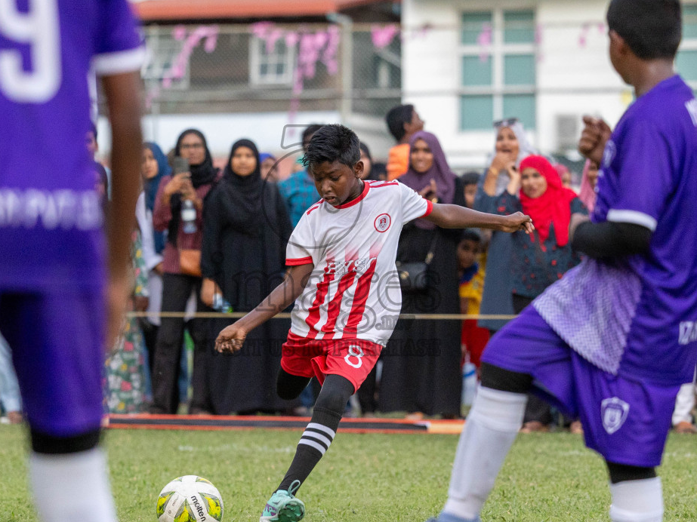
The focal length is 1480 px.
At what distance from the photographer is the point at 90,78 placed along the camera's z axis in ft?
11.1

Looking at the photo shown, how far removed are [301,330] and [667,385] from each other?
318 cm

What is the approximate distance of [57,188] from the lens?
3195 mm

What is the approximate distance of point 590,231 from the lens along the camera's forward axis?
4.46 metres

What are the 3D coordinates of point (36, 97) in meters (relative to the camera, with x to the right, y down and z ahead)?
(-0.67, -0.35, 3.17)

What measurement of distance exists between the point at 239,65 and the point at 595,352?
22961mm

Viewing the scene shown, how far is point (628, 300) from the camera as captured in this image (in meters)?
4.46

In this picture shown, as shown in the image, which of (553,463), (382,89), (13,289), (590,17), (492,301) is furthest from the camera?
(590,17)

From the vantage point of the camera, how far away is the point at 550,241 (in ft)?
39.8

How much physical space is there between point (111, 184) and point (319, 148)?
155 inches

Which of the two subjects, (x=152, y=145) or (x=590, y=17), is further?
(x=590, y=17)

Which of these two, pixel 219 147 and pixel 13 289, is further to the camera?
pixel 219 147

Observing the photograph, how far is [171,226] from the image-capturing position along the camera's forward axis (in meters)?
13.4

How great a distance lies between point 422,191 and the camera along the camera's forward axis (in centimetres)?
1244

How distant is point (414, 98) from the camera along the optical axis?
2275cm

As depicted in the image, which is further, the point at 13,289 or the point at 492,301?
the point at 492,301

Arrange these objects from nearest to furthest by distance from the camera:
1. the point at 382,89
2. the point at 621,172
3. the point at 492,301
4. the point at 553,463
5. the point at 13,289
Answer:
the point at 13,289 → the point at 621,172 → the point at 553,463 → the point at 492,301 → the point at 382,89

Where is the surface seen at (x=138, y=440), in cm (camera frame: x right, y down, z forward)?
(-159, 136, 1125)

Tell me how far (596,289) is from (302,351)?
302 centimetres

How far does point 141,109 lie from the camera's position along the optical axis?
11.4 feet

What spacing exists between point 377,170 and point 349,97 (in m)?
9.32

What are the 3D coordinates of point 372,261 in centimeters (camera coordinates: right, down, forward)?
(12, 0, 761)

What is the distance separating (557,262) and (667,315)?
7769mm
